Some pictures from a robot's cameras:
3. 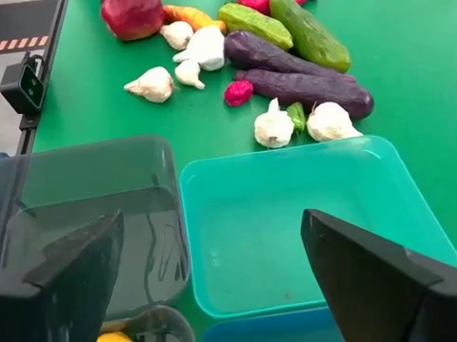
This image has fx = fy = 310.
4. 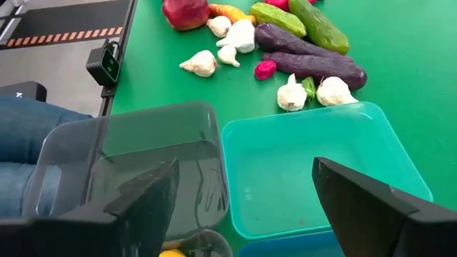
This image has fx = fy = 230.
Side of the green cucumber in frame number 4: right.
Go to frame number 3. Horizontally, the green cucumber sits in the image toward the right.
